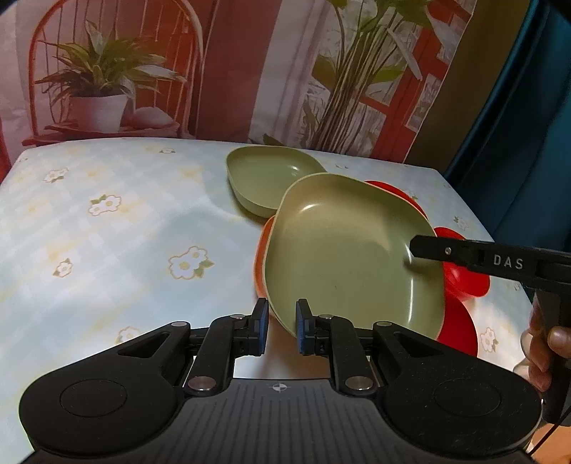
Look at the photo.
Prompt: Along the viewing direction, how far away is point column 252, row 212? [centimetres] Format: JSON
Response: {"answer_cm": 31.9}

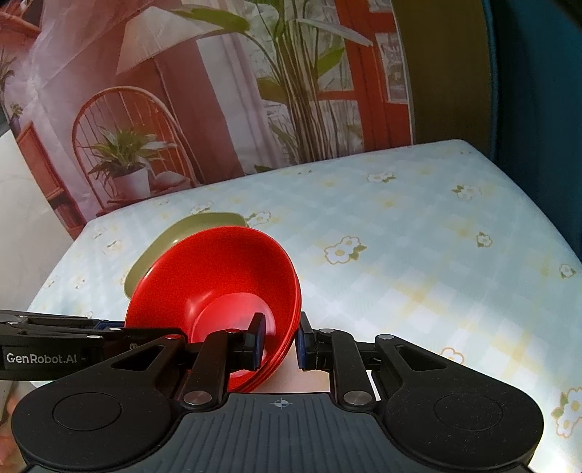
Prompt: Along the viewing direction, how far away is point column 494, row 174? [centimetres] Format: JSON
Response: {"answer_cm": 31.9}

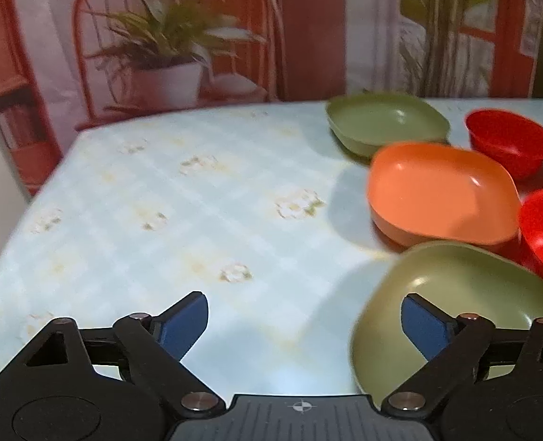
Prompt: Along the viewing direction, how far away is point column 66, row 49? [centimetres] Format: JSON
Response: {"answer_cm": 56.6}

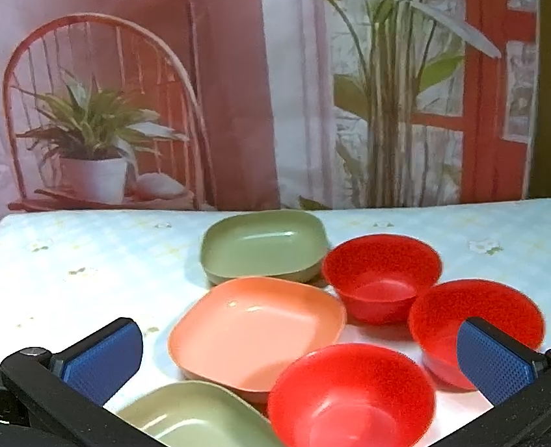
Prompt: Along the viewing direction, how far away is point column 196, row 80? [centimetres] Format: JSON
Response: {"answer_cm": 71.1}

